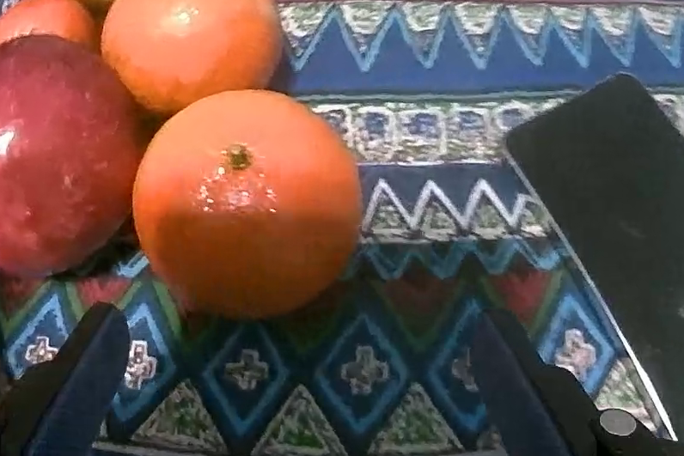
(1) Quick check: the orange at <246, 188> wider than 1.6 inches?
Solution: Yep.
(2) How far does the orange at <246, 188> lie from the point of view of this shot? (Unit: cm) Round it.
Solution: 13 centimeters.
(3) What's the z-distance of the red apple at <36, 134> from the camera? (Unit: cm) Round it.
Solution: 13 centimeters.
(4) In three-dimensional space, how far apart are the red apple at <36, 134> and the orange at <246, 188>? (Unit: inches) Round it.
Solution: 2 inches.
